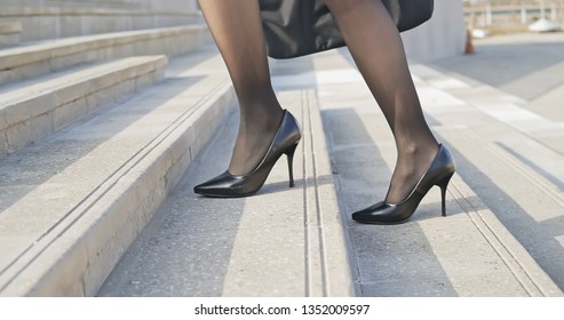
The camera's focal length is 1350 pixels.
Question: Does the black high heel shoe at (261, 170) have a width larger than 0.1ft? True or false?
Answer: true

Question: In this picture, how far from the camera is the black high heel shoe at (261, 170)?
Answer: about 8.8ft

Question: wondering how long the black high heel shoe at (261, 170) is
Answer: about 0.7ft

